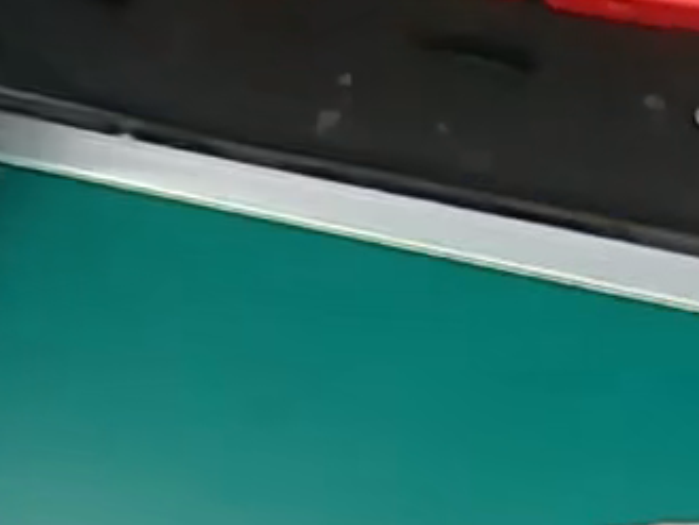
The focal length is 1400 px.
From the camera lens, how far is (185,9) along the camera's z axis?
42.4 centimetres

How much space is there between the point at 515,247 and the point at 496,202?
1.8 cm

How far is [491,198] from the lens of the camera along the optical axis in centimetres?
41.4

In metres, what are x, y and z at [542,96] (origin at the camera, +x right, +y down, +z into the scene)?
(0.058, -0.050, 0.427)

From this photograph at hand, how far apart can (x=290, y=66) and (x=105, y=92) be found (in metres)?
0.06

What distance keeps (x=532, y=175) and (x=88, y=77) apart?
0.14 m

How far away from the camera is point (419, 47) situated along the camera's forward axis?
1.424ft

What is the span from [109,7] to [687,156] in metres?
0.17

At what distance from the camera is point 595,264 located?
1.318 feet

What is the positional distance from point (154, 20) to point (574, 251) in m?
0.14

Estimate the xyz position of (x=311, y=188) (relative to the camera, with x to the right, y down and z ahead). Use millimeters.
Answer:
(-11, -22, 410)

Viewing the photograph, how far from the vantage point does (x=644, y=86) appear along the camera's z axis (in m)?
0.42

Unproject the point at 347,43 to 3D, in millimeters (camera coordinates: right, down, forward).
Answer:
(-1, -68, 432)

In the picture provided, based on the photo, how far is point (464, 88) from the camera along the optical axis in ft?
1.41

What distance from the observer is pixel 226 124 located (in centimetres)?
42.4

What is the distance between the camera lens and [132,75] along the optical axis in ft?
1.37

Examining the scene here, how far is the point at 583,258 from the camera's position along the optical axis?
0.40m

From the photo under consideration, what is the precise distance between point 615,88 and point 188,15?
0.426 feet
